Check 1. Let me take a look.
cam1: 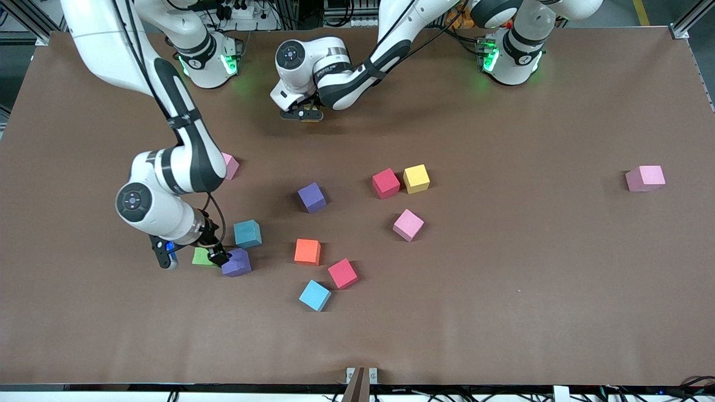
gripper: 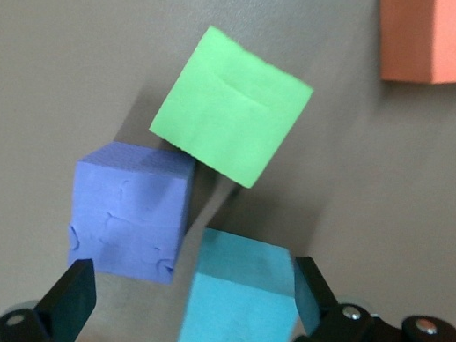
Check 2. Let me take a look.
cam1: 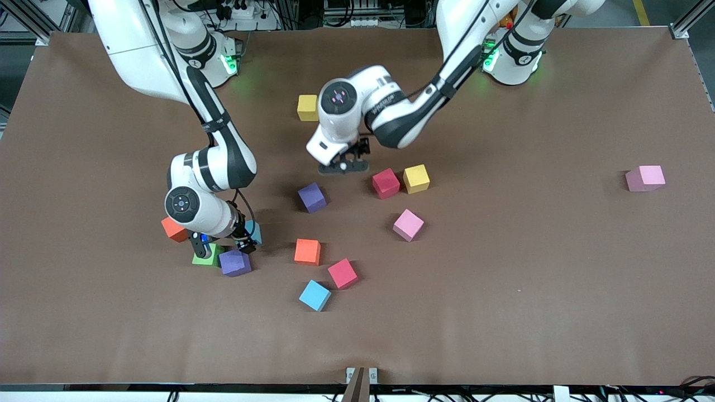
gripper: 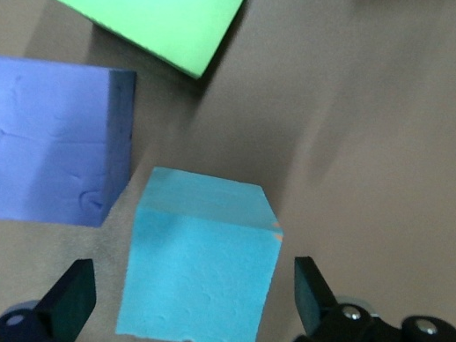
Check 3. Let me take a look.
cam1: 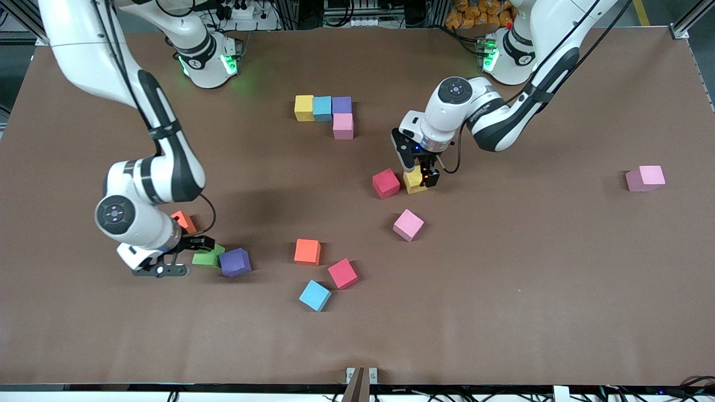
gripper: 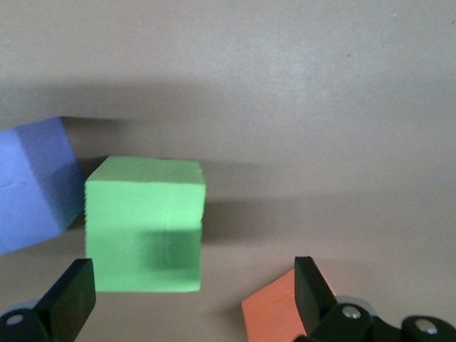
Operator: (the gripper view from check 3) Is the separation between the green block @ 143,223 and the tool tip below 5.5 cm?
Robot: Yes
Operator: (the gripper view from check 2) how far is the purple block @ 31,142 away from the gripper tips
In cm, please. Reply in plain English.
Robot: Approximately 9.1 cm.
